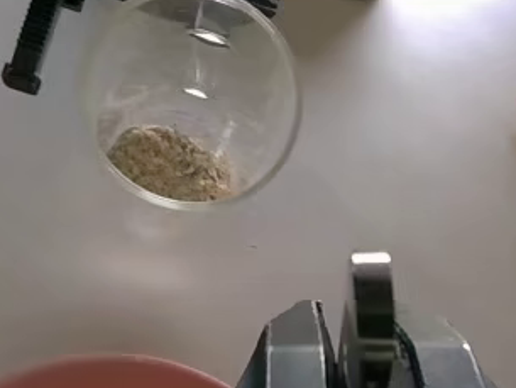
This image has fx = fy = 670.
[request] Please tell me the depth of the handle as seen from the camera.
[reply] 7.5 cm.
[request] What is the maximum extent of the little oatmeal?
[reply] 5.8 cm.
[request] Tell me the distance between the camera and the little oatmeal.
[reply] 32.5 cm.
